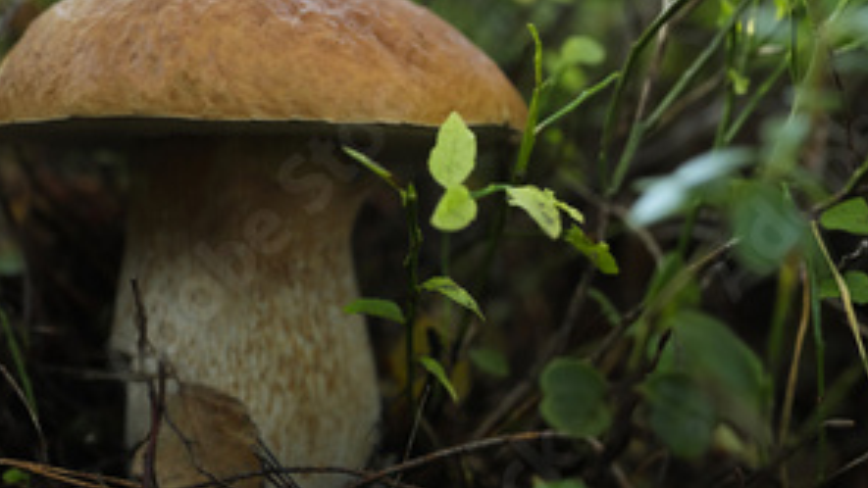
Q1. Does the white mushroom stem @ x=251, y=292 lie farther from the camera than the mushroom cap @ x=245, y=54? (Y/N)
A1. Y.

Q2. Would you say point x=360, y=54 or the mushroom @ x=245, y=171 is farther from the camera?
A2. The mushroom @ x=245, y=171.

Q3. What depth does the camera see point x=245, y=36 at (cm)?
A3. ~22.4 centimetres.

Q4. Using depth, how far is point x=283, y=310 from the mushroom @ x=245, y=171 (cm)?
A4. ~3.7 centimetres.

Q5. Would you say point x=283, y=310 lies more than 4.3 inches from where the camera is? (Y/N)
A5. Y.

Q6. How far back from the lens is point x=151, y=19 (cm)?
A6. ~23.0 centimetres.

